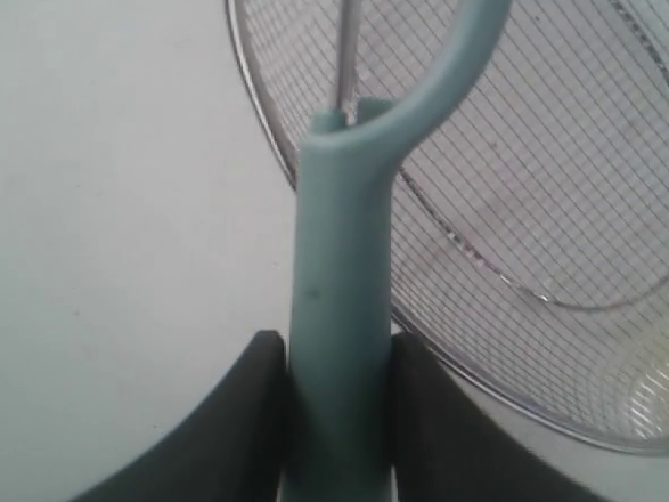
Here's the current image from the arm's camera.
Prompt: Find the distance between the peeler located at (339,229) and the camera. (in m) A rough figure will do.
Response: 0.10m

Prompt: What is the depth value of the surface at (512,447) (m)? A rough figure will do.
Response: 0.08m

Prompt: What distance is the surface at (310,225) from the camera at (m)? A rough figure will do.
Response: 0.10m

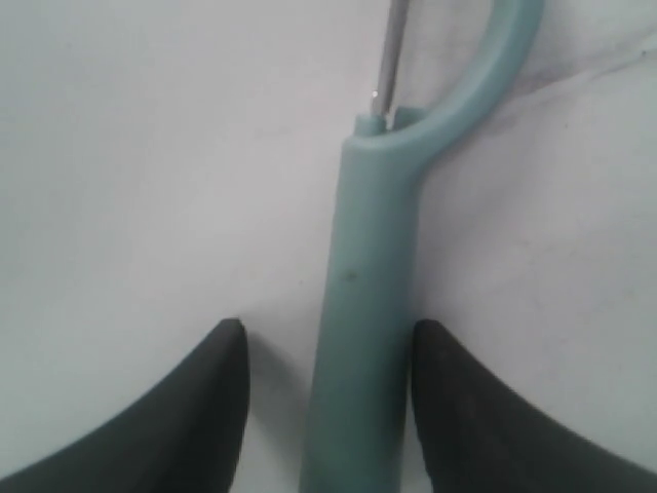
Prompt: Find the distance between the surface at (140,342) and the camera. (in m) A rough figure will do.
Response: 0.12m

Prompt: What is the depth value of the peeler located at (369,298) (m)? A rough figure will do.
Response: 0.10m

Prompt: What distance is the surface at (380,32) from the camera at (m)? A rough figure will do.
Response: 0.11m

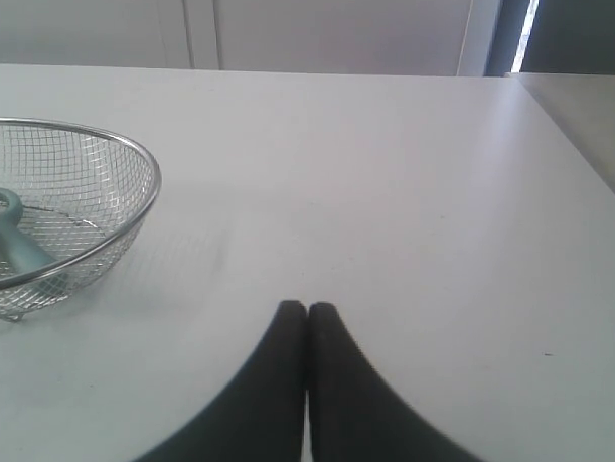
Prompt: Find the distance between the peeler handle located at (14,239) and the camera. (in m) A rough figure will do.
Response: 0.36m

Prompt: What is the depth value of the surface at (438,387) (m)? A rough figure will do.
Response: 0.29m

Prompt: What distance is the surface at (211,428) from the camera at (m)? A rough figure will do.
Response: 0.07m

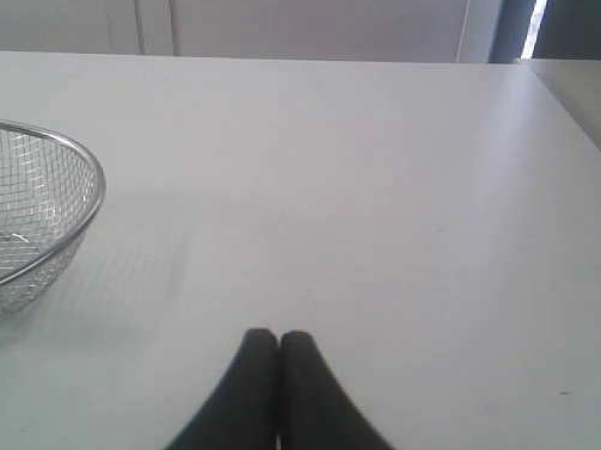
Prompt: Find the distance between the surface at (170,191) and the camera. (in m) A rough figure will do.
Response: 0.47m

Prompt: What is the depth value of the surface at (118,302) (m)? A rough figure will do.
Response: 0.36m

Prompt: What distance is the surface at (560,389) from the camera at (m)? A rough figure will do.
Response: 0.32m

